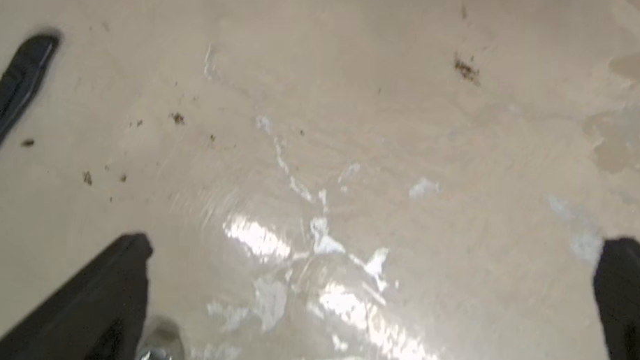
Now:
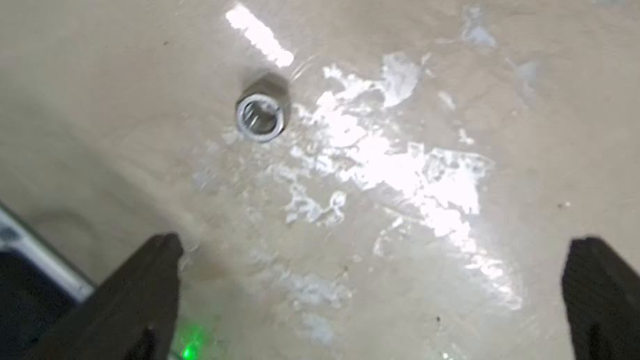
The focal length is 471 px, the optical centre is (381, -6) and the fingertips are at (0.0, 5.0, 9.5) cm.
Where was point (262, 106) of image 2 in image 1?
[156, 357]
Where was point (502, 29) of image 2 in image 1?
[345, 234]
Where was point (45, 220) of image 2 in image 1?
out of view
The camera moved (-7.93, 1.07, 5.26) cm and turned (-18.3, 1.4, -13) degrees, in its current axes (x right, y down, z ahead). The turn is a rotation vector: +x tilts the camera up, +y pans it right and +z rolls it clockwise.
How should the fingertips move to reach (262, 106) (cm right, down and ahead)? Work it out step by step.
In image 1: (156, 357)
Lens distortion: small
With the camera's turn undone = (156, 357) rotated by (18.3, -1.4, 13) degrees = (126, 114)
Parallax in x = 126 − 262 = -136 px
Pixels from centre = 126 − 381 = -255 px
Depth = (focal length × move right − pixels from centre × move ahead) / parallax = (471 × (-7.93) − (-255) × 5.26) / (-136) = (-3735.03 − (-1341.3)) / (-136) = -2393.73 / (-136) = 17.6 cm
Right of the camera ≈ -4.4 cm
Down from the camera ≈ 3.9 cm
From the fingertips = (right, down, depth) − fingertips = (-4.4, 3.9, 17.6) − (0.0, 5.0, 9.5) = (-4.4, -1.1, 8.1) cm
Is that point where the fingertips would close? no
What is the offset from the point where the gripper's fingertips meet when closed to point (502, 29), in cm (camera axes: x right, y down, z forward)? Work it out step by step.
In image 1: (345, 234)
Lens distortion: small
With the camera's turn undone = (345, 234) rotated by (18.3, -1.4, 13) degrees = (305, 54)
Parallax in x = 305 − 502 = -197 px
Pixels from centre = 305 − 381 = -76 px
Depth = (focal length × move right − pixels from centre × move ahead) / parallax = (471 × (-7.93) − (-76) × 5.26) / (-197) = (-3735.03 − (-399.76)) / (-197) = -3335.27 / (-197) = 16.9 cm
Right of the camera = (x − centre x) × depth / focal length = (502 − 381) × 16.9 / 471 = 4.3 cm
Down from the camera = (y − centre y) × depth / focal length = (29 − (-6)) × 16.9 / 471 = 1.3 cm
From the fingertips = (right, down, depth) − fingertips = (4.3, 1.3, 16.9) − (0.0, 5.0, 9.5) = (4.3, -3.7, 7.4) cm
Is that point where the fingertips would close? no
